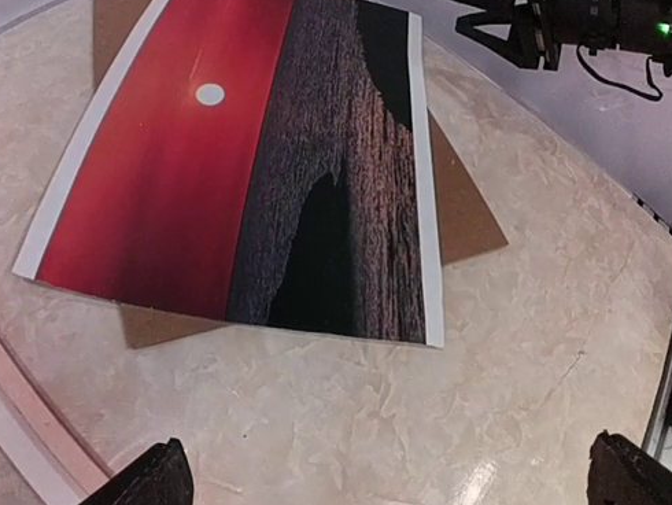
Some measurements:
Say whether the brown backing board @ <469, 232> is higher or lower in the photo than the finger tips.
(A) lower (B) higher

(B)

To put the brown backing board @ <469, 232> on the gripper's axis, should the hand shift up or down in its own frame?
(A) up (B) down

(B)

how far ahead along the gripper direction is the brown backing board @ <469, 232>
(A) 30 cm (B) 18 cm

(A)

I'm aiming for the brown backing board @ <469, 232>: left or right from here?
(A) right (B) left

(A)

